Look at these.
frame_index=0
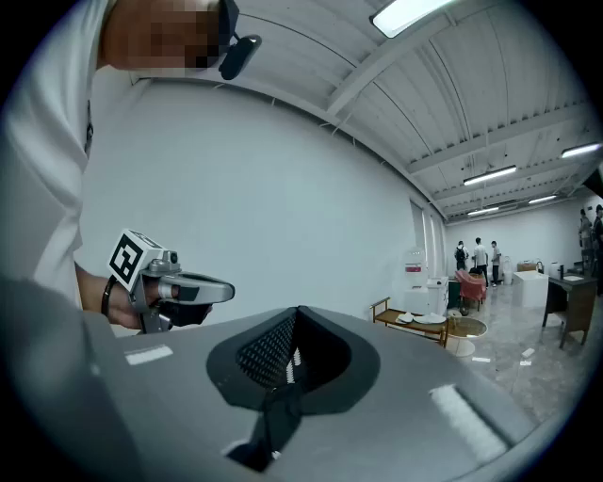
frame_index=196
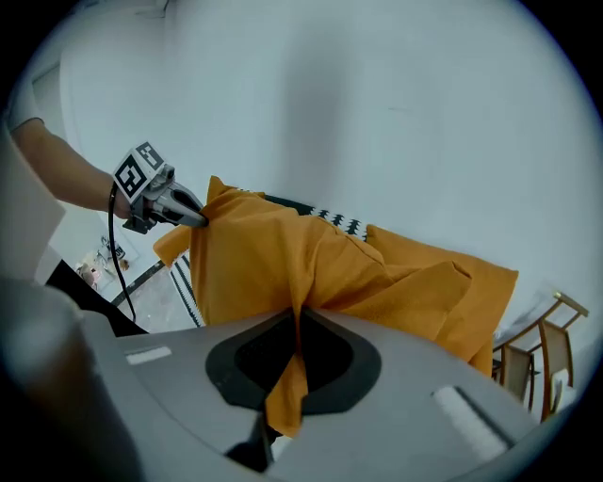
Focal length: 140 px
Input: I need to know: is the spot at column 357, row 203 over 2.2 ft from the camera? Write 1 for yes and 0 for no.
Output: 0
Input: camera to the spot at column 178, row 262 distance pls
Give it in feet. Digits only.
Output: 2.5
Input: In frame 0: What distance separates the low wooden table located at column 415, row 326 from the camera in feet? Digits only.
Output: 2.9
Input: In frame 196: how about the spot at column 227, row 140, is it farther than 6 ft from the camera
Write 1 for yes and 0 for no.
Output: 0
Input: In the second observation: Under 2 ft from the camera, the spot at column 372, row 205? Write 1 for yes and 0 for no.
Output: 1
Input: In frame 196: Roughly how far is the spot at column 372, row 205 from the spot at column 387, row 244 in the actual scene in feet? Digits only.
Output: 0.6
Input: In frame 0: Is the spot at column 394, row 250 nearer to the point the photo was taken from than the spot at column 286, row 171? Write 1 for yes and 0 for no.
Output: 0
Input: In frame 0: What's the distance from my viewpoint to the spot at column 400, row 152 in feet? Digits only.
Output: 6.1
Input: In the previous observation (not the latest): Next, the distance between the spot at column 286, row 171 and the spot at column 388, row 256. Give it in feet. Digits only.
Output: 5.1
